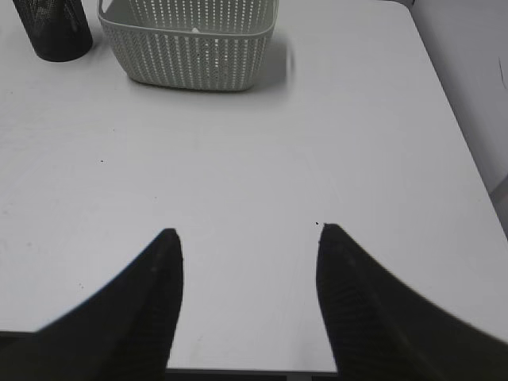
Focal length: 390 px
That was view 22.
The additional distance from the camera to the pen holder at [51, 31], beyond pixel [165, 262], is 388 millimetres.
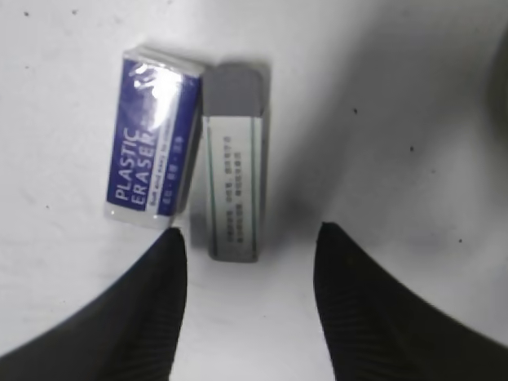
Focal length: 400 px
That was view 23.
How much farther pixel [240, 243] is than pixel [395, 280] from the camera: 24 millimetres.
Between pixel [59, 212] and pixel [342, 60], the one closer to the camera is pixel [342, 60].
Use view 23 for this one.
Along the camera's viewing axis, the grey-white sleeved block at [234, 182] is 103 millimetres out.
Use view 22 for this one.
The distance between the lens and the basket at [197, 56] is 437 millimetres.
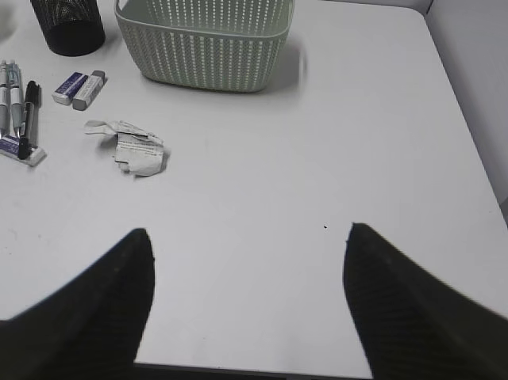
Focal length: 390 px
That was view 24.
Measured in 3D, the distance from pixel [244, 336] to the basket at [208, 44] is 304 millimetres.
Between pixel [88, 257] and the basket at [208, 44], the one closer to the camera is pixel [88, 257].
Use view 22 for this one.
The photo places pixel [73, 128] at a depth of 439 millimetres.
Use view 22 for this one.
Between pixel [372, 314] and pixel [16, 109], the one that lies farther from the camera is pixel [16, 109].
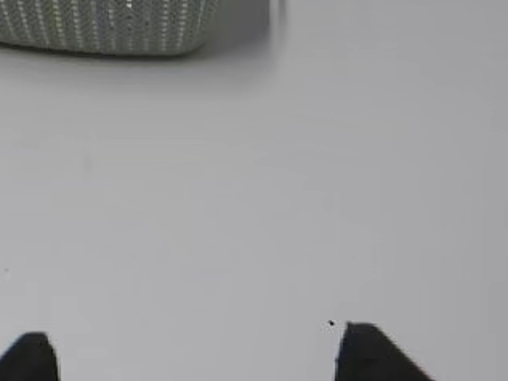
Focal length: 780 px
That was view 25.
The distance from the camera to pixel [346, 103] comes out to 474 millimetres.
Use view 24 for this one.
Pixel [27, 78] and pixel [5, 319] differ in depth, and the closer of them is pixel [5, 319].
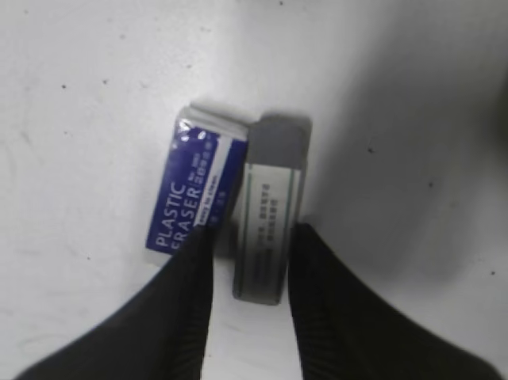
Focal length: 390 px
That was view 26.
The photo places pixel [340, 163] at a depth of 102 millimetres.
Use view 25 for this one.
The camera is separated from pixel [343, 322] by 374 millimetres.
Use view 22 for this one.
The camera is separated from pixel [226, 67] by 450 millimetres.
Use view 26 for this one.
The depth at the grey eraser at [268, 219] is 104 millimetres.
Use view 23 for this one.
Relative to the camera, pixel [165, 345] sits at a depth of 98 millimetres.
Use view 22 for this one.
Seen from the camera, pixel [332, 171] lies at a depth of 413 millimetres.
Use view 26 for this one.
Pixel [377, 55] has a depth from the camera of 92 millimetres.
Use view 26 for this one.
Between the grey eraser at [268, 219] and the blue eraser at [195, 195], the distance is 21 millimetres.
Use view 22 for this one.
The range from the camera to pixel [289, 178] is 405 millimetres.
